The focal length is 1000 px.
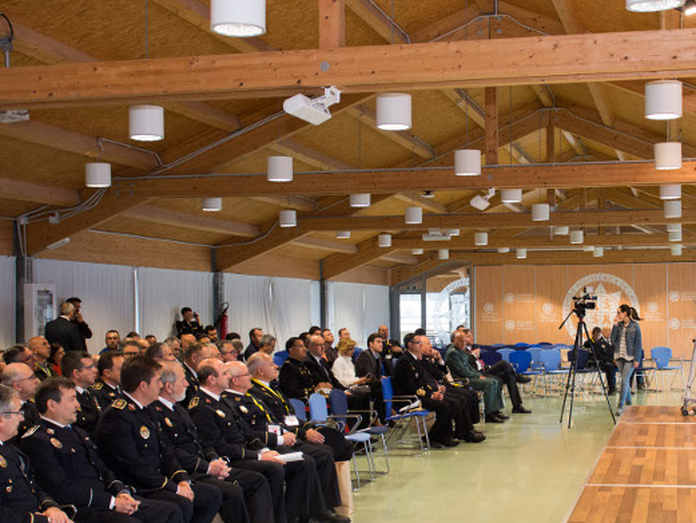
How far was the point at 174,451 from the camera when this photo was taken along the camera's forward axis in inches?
209

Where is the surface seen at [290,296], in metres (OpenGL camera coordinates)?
(-1.16, -0.74, -21.20)

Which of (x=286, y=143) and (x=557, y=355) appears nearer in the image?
(x=286, y=143)

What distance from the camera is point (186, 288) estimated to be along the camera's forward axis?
1770cm

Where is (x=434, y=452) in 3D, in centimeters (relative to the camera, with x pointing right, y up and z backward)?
(87, -190, -981)

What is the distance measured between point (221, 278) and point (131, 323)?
2.92 m

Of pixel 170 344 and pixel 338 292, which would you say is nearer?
pixel 170 344

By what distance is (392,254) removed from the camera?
2529 cm

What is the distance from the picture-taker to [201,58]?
6870 mm

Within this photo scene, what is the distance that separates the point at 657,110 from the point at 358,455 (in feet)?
14.9

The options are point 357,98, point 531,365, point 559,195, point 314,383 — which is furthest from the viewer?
point 559,195

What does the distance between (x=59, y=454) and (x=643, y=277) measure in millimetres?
21865

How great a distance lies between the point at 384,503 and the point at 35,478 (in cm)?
326

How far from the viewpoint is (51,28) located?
30.3 feet

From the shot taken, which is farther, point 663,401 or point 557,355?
point 557,355

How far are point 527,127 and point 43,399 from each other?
38.2 ft

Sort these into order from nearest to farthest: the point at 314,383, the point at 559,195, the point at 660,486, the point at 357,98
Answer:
the point at 660,486 < the point at 314,383 < the point at 357,98 < the point at 559,195

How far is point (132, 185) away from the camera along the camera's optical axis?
13.3 m

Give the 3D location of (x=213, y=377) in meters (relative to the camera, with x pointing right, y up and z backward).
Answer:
(-0.79, -0.70, -6.08)

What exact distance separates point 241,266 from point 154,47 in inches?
365

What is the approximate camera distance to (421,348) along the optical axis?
10653 mm

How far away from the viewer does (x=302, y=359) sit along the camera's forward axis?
30.3 feet

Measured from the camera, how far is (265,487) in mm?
5696
